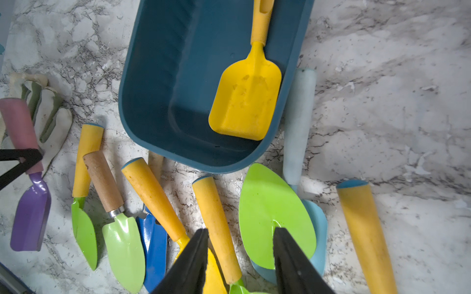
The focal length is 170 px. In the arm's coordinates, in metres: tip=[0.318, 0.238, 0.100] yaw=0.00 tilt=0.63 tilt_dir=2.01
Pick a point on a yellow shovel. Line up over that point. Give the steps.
Yellow shovel: pixel (136, 170)
Going straight down, the gripper lands at: (259, 207)
Error right in the image ~ -0.133 m
Error up in the image ~ 0.033 m
Image right, in the arm's axes = (cos(yaw), sin(yaw)) = (cos(0.00), sin(0.00)) = (1.000, 0.000)
Image up, in the arm's axes = (-sin(yaw), cos(yaw)) = (0.000, 1.000)
Move = error right * image right + error up * image up = -0.133 * (1.000, 0.000) + 0.033 * (0.000, 1.000) = (-0.133, 0.033) m
Target = tip + move = (0.318, 0.238) + (-0.133, 0.033) = (0.185, 0.271) m
Distance to move = sqrt((-0.133)**2 + 0.033**2) = 0.137 m
Lined up to begin with (within 0.02 m)? 0.137 >= 0.02, so no
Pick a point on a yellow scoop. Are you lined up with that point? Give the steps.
Yellow scoop: pixel (241, 114)
Going straight down, the gripper lands at: (259, 207)
Error right in the image ~ -0.019 m
Error up in the image ~ 0.091 m
Image right, in the arm's axes = (cos(yaw), sin(yaw)) = (cos(0.00), sin(0.00)) = (1.000, 0.000)
Image up, in the arm's axes = (-sin(yaw), cos(yaw)) = (0.000, 1.000)
Move = error right * image right + error up * image up = -0.019 * (1.000, 0.000) + 0.091 * (0.000, 1.000) = (-0.019, 0.091) m
Target = tip + move = (0.318, 0.238) + (-0.019, 0.091) = (0.299, 0.329) m
Distance to move = sqrt((-0.019)**2 + 0.091**2) = 0.093 m
Lined up (within 0.02 m)? 0.093 >= 0.02, so no
